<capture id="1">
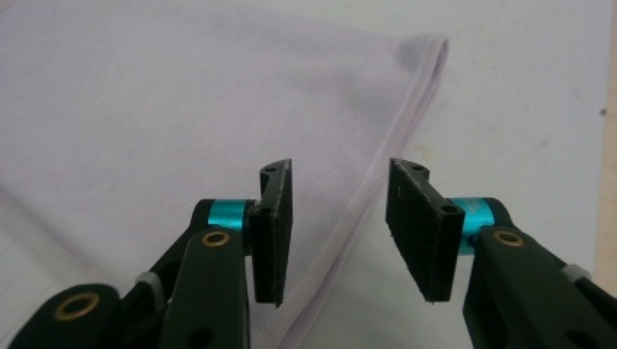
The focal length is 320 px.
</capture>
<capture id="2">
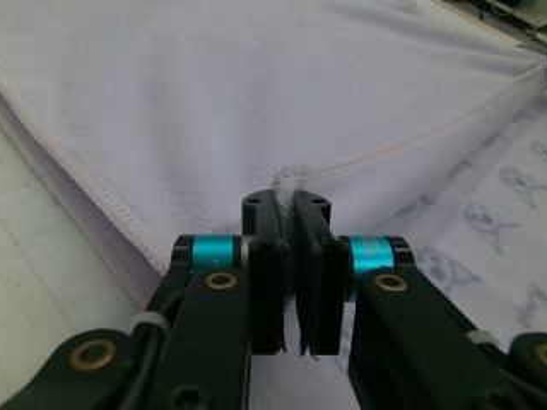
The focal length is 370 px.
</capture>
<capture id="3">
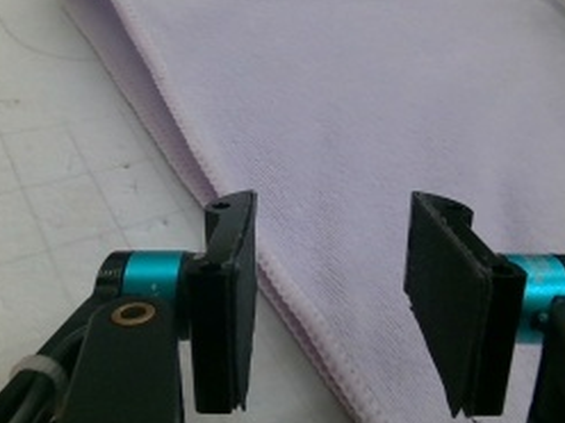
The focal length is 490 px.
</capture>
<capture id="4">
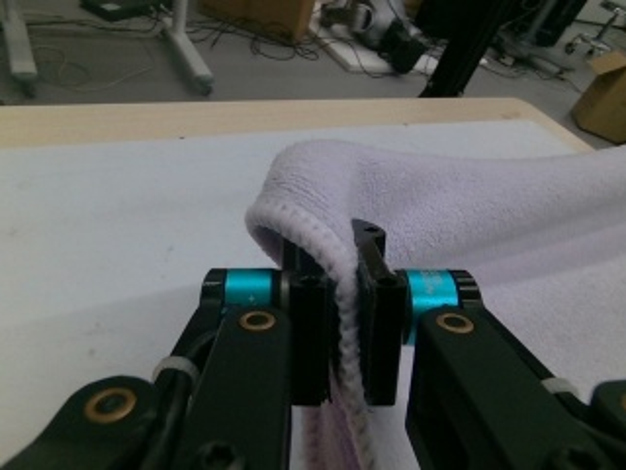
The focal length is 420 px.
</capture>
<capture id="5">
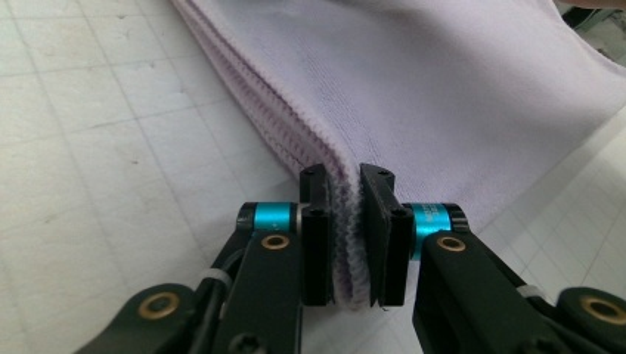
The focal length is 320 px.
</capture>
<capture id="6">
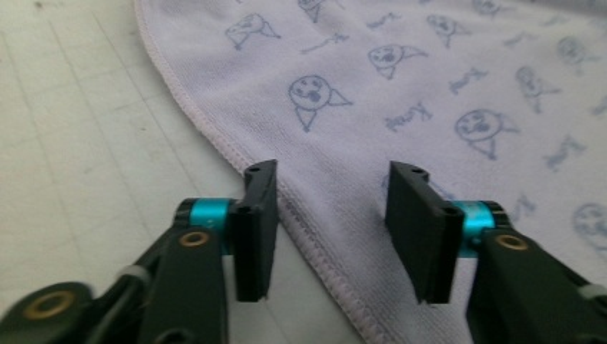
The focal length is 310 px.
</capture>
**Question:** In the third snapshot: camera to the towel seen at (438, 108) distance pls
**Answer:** Approximately 24.0cm.

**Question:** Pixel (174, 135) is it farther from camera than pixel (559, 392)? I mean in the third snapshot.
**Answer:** Yes.

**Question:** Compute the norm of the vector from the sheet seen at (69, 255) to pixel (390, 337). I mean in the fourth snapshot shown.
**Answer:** Approximately 16.2cm.

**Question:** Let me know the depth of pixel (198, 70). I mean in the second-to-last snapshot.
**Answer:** Approximately 11.7cm.

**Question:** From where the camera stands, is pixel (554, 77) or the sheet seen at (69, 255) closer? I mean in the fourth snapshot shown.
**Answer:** The sheet seen at (69, 255).

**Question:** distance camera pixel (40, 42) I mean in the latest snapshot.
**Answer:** Approximately 14.2cm.

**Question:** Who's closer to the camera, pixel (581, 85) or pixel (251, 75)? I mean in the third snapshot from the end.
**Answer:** Pixel (251, 75).

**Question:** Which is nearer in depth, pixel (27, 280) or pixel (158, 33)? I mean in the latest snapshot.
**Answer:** Pixel (27, 280).

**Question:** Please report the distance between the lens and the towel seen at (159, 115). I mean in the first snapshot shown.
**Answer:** Approximately 19.8cm.

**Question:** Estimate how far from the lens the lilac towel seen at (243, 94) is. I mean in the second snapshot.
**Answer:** Approximately 20.0cm.

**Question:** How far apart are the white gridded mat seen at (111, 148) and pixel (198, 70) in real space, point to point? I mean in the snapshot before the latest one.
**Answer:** Approximately 4.2cm.

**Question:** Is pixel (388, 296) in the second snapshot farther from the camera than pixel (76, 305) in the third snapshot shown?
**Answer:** No.

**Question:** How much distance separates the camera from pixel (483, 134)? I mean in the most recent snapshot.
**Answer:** Approximately 13.2cm.

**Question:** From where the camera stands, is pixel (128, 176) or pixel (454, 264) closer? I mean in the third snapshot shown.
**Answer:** Pixel (454, 264).

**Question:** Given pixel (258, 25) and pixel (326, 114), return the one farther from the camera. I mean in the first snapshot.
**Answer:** Pixel (258, 25).

